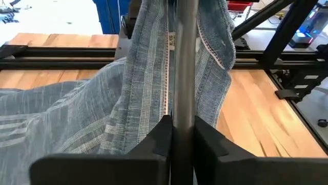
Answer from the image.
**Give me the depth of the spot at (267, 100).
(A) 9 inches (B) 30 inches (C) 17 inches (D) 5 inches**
(C)

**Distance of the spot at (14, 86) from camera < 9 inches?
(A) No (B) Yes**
(A)

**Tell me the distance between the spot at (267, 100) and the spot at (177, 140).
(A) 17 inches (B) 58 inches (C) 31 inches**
(A)

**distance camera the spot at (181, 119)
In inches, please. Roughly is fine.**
3 inches

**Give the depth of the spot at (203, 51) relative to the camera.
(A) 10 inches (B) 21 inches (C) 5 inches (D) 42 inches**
(C)

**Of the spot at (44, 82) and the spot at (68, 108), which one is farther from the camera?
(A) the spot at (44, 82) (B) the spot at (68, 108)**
(A)

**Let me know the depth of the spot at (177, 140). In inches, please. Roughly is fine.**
3 inches

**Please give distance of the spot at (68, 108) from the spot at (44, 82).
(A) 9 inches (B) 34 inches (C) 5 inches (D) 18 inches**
(A)

